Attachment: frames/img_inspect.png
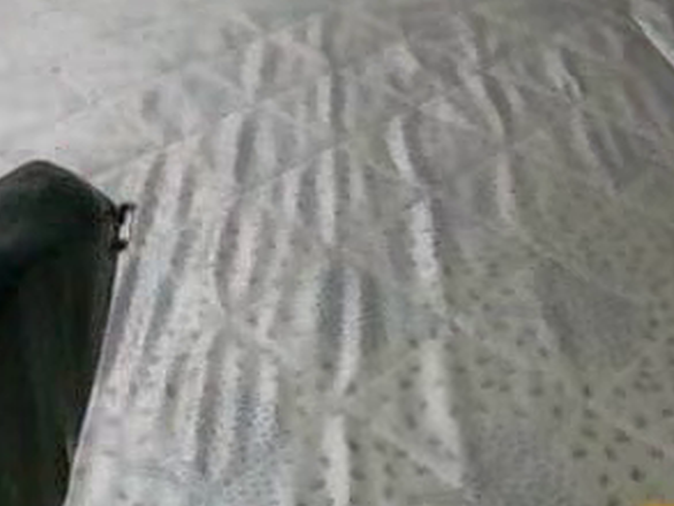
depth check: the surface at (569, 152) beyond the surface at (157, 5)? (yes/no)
no
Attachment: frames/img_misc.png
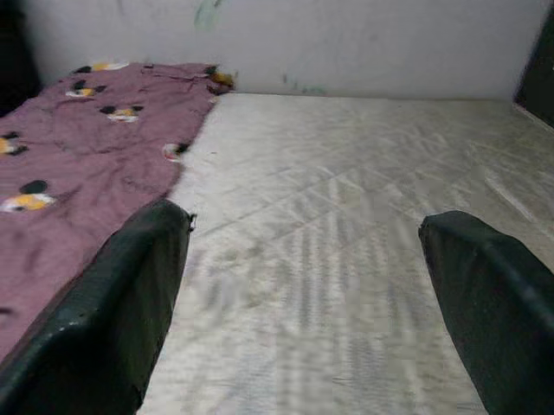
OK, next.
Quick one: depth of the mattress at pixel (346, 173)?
87.7 centimeters
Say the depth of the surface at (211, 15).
124.6 centimeters
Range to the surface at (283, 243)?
66.5 centimeters
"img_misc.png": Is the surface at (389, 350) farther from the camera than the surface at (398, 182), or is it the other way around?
the surface at (398, 182)
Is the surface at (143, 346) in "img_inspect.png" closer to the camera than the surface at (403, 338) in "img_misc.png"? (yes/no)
no
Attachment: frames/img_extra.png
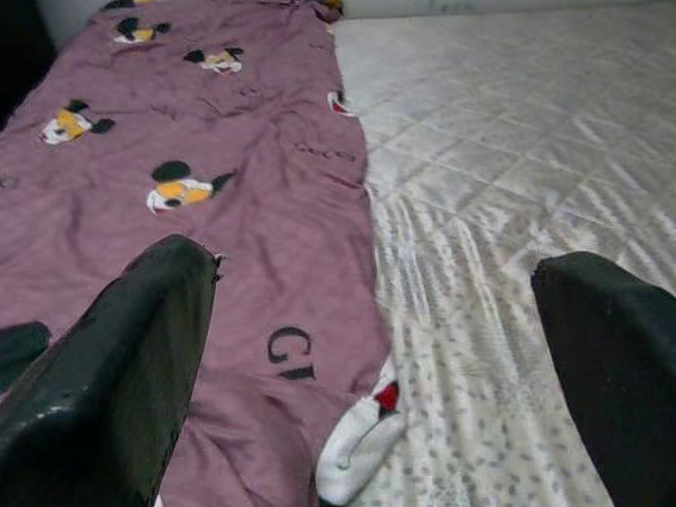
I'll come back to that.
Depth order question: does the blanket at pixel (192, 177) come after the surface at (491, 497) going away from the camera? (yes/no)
yes
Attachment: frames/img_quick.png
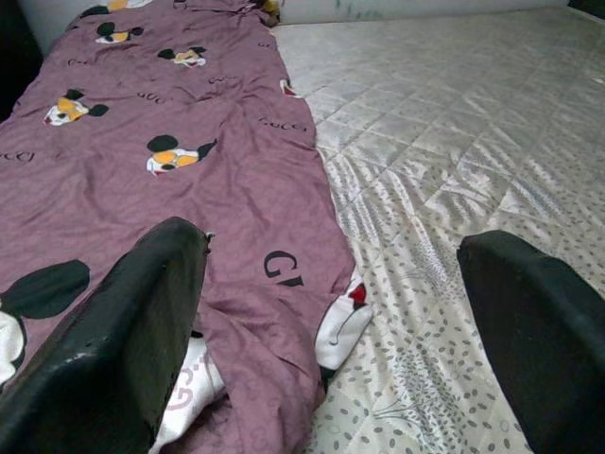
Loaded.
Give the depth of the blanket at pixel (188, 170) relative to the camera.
66.8 centimeters
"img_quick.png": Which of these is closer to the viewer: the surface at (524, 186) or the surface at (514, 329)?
the surface at (514, 329)
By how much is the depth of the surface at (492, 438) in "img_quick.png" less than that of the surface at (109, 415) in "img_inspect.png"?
18.7 centimeters
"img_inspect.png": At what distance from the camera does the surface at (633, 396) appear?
56.4 centimeters
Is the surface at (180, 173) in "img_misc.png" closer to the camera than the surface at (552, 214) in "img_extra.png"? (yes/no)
no
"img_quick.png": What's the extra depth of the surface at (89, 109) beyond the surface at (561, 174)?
16.2 centimeters
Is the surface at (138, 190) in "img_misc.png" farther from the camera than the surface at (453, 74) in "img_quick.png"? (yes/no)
no
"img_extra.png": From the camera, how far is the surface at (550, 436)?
42.4 centimeters
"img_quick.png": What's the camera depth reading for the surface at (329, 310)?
43.8 centimeters
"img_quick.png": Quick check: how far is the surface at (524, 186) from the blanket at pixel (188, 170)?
57.3 centimeters
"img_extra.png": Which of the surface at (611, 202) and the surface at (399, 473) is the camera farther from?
the surface at (611, 202)
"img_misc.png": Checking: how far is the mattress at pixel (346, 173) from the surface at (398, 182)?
12.5 centimeters
